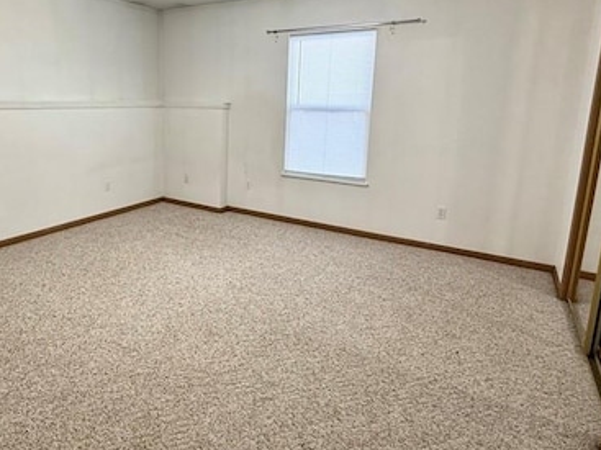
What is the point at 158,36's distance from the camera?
15.8ft

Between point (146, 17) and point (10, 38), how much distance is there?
177 cm

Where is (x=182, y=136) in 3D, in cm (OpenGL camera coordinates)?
(-145, 108, -500)

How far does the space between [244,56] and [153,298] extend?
2.87 metres

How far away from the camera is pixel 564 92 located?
354 cm

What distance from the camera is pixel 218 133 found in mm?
4767

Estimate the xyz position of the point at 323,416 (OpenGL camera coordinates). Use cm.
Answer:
(7, -80, -200)

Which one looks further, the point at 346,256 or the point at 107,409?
the point at 346,256

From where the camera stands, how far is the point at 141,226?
170 inches

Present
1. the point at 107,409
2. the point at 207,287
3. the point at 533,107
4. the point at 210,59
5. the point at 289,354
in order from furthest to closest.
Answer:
the point at 210,59 > the point at 533,107 > the point at 207,287 > the point at 289,354 > the point at 107,409

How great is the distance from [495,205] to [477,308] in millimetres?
1151

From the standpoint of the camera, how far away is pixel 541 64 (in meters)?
3.54

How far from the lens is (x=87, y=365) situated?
82.6 inches

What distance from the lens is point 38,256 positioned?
3351 mm

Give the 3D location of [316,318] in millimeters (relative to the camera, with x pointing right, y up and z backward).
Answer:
(67, -555, -2817)

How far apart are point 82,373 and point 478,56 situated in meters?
3.62

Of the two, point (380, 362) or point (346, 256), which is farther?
point (346, 256)

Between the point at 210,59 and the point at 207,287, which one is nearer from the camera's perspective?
the point at 207,287

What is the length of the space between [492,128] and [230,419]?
3.07 meters

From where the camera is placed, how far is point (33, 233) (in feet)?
12.3

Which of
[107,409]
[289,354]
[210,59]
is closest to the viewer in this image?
[107,409]

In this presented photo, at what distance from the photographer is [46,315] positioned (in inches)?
98.2

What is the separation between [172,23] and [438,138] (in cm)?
322
